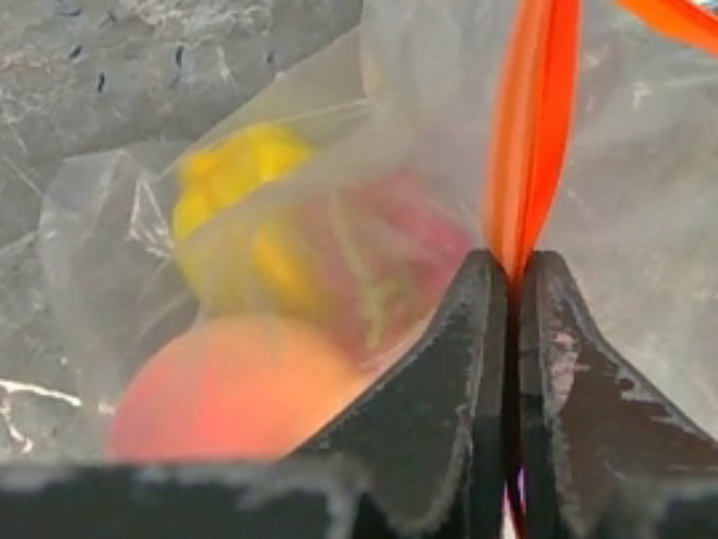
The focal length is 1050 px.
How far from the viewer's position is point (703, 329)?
40.8cm

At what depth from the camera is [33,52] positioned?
37.1 centimetres

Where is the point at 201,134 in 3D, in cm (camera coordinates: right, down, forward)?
(-5.5, -4.8, 37.9)

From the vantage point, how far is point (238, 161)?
0.367 m

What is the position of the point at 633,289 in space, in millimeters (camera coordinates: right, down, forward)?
(108, 8, 404)

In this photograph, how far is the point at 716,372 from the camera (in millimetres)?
409

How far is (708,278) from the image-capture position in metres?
0.409

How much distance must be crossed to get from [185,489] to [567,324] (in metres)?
0.081

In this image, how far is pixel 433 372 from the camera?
0.101 m

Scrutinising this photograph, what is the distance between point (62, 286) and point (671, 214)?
0.744ft

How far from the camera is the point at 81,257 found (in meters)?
0.372

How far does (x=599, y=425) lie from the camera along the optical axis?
86 millimetres

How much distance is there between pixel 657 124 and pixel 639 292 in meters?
0.068

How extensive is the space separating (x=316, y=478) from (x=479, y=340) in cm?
7.4

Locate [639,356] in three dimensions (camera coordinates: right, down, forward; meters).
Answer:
(0.109, 0.034, 0.404)

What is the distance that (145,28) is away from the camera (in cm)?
37.7

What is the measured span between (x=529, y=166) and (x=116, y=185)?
10.30 inches
